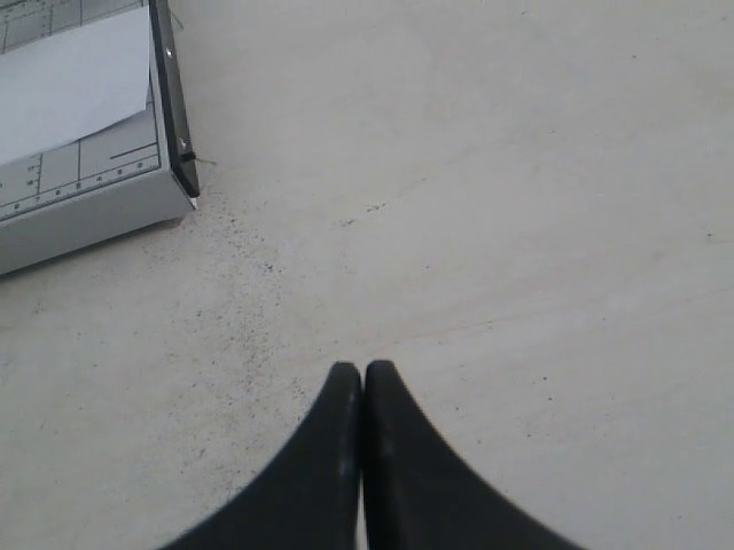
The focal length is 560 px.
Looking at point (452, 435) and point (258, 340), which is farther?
point (258, 340)

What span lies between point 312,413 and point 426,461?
22 mm

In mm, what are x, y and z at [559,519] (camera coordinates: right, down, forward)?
(64, 89, 188)

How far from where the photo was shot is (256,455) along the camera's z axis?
21.9 centimetres

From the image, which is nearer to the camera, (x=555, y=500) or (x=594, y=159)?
(x=555, y=500)

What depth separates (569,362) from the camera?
21.6cm

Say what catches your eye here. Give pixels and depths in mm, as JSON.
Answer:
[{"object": "white paper", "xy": [69, 75], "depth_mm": 319}]

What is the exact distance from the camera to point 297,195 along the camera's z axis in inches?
11.40

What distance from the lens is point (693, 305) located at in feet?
0.721

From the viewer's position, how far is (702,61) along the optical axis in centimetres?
28.9

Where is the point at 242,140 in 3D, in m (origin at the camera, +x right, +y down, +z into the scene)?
(-0.069, -0.063, 0.320)

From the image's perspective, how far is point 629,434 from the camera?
7.81 inches

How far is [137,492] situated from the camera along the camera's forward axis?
21.9 centimetres

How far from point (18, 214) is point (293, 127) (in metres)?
0.141

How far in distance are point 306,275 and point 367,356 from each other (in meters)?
0.051

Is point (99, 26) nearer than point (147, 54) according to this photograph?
No

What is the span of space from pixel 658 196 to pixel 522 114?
0.259 ft

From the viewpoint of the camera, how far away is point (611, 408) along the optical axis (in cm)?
20.4
